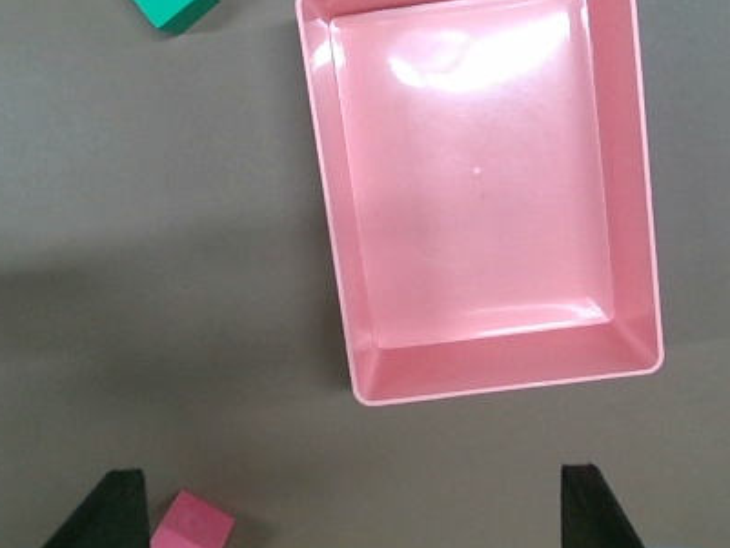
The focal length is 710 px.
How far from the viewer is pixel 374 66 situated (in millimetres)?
595

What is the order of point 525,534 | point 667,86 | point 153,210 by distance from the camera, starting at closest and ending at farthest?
point 667,86
point 153,210
point 525,534

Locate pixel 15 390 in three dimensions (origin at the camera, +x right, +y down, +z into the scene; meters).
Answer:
(-0.332, 0.109, 0.695)

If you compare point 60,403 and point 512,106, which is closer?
point 512,106

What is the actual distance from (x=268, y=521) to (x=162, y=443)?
0.417ft

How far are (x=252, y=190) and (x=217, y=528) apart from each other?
32.1cm

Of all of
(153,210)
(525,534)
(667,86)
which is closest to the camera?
(667,86)

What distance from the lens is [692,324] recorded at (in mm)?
625

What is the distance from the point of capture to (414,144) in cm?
60.9

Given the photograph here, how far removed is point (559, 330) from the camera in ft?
2.072

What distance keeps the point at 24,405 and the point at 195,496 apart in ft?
0.607

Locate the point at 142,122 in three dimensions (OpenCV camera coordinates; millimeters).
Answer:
(-195, -134, 622)

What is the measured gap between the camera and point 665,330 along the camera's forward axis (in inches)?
24.75

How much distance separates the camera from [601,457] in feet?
2.177

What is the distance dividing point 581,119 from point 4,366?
0.580 metres

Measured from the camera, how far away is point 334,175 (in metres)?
0.557

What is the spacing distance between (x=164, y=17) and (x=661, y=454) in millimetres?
584

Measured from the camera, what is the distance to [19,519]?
72.9cm

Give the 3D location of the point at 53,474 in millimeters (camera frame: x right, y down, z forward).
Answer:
(-301, 193, 714)

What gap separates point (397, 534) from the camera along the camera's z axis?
27.54 inches

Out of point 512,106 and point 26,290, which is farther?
point 26,290

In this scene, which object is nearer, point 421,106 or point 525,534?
point 421,106

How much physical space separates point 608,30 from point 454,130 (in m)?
0.150
